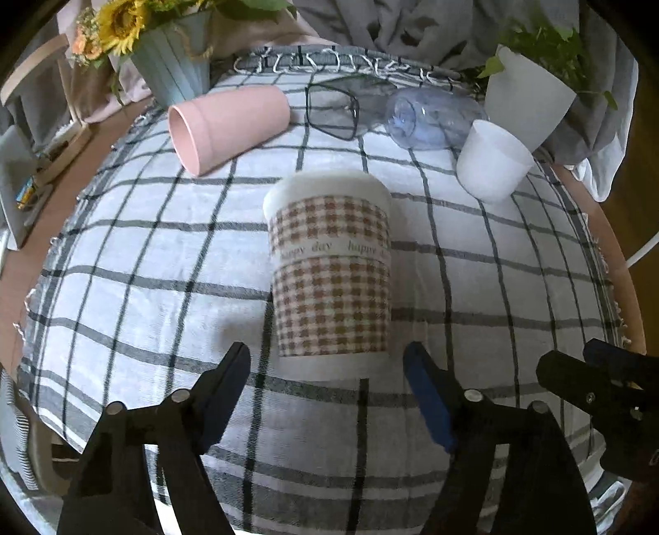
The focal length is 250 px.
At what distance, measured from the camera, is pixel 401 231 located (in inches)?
7.08

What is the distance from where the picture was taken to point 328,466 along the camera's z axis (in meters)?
0.110

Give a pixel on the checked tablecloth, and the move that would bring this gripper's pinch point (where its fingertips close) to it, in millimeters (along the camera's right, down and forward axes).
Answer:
(123, 255), offset (-171, -55, 32)

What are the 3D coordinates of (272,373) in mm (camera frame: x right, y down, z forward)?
(-30, 53, 133)

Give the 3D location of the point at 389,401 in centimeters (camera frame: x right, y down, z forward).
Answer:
(3.5, 6.8, 12.7)

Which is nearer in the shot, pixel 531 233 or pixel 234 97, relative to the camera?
pixel 234 97

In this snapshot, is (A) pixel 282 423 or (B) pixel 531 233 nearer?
(A) pixel 282 423

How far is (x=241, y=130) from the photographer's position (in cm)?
18.3

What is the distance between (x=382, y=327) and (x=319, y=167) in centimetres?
16.1

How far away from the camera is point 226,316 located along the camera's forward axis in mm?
147

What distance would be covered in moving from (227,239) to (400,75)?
42.7cm

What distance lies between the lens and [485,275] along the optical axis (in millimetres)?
167

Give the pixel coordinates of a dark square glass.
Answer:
(333,107)

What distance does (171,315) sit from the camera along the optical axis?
0.475 ft

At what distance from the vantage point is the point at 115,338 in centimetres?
13.3

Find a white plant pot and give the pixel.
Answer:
[526, 103]

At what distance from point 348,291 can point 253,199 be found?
13.2 centimetres

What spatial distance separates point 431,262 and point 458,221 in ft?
0.181

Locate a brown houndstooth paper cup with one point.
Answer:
[329, 271]

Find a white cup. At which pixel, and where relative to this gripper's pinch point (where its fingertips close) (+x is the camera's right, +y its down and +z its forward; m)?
(492, 164), offset (0.140, -0.132, 0.033)

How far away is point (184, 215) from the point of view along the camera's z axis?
18.1 centimetres

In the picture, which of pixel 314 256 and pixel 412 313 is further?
pixel 412 313

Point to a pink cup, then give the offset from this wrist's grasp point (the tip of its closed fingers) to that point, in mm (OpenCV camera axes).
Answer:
(227,124), offset (-81, -162, 38)
